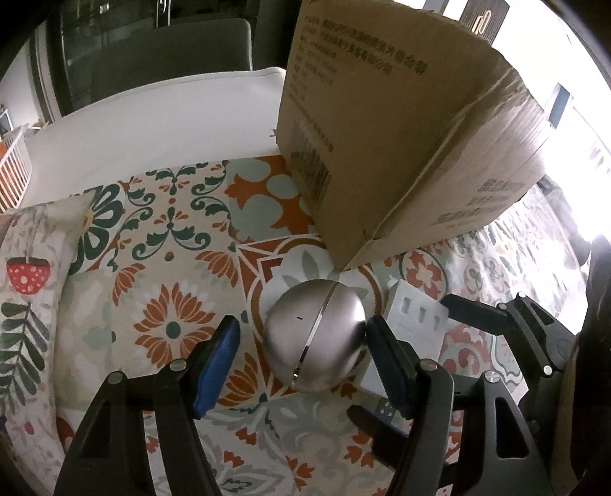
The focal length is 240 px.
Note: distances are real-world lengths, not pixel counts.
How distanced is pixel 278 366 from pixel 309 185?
0.12 m

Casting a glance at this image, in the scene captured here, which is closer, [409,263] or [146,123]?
[409,263]

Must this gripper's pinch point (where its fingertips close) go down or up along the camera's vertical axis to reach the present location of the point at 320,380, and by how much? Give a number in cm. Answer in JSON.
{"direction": "down", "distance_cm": 2.4}

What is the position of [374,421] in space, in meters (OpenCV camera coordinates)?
(0.033, 0.075, 0.086)

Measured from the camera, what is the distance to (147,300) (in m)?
0.12

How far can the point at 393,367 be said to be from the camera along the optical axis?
3.02 inches

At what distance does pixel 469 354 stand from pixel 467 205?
0.388 feet

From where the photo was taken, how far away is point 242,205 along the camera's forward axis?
169mm

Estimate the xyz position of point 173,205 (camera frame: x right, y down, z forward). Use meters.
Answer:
(-0.099, -0.042, 0.158)

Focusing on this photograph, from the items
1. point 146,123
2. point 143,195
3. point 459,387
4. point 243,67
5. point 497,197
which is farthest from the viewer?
point 243,67

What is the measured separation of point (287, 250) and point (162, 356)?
0.10 meters

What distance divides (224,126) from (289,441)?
284 millimetres

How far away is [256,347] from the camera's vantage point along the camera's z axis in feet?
0.41

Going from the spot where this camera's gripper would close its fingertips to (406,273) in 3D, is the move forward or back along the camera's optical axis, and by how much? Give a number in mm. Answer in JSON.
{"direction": "forward", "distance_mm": 38}

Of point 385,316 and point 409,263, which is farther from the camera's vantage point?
point 409,263

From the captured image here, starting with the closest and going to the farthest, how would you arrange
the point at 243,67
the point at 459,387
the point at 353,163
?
the point at 459,387
the point at 353,163
the point at 243,67

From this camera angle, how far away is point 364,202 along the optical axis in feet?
0.36

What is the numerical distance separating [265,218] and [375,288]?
9.3cm

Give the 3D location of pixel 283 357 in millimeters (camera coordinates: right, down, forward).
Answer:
(-9, 46, 103)

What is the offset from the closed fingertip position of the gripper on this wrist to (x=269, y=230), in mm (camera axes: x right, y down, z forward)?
(-23, -55, 32)

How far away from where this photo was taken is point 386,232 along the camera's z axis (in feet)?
0.38

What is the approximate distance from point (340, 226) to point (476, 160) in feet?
0.28

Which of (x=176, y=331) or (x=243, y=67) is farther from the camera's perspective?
(x=243, y=67)

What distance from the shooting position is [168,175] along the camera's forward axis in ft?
0.56

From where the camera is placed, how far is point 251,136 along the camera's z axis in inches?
8.45

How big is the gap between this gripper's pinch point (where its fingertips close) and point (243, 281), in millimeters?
44

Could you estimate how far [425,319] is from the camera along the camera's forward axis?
0.441ft
